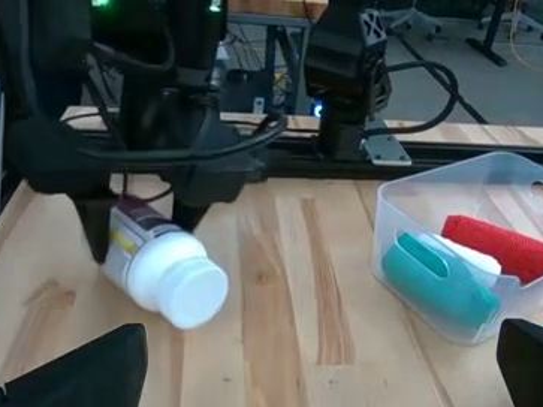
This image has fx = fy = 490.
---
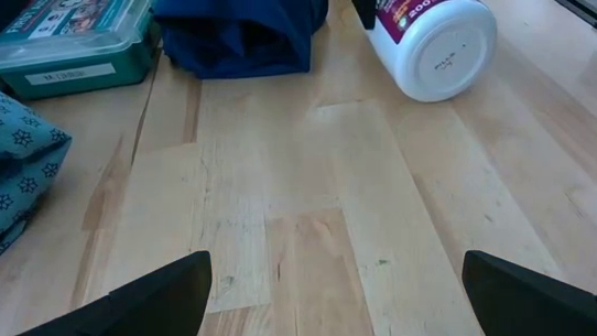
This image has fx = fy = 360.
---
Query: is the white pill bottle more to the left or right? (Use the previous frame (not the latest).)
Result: left
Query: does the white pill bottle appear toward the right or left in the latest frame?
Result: right
